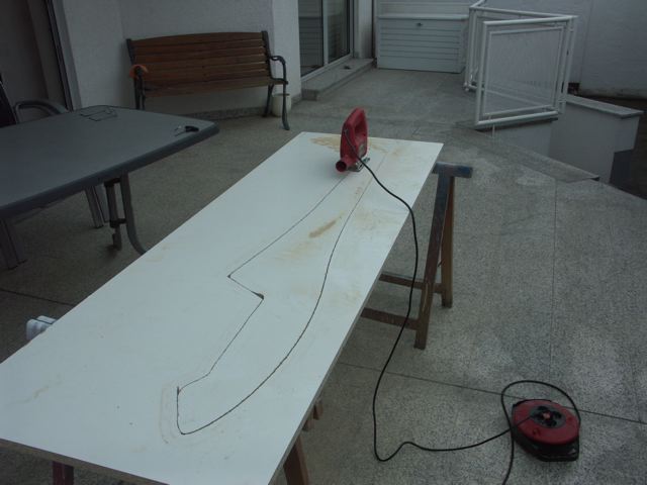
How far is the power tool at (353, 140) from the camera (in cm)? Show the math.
Edge pixels: (359, 108), (349, 171)
Real span across the line of sight ≈ 23.0 cm
Span in the image = sqrt((359 - 349)^2 + (171 - 108)^2) = 64 px
Focal length ≈ 600 px
Distance from the camera = focal length * real span / span in the image = 600 * 23.0 / 64 = 215.6 cm
